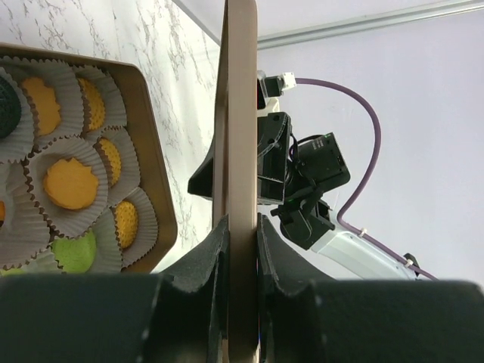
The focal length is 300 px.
If the round orange cookie at [94, 100] were pushed sideways toward the image's middle, would it go right or left?
right

With y measured upward from the image's bottom edge, which of the yellow-orange cookie at [71, 184] or the round orange cookie at [94, 100] comes first when sorting by y ascending?
the yellow-orange cookie

To move the yellow-orange cookie at [71, 184] off the picture by the shortest route, should it be slid right or left?
left

Does dragging the yellow-orange cookie at [71, 184] leftward take it away from the middle of the image?
yes

Looking at a transparency of this image from its reverse side, is the round orange cookie at [94, 100] to the left or right?
right

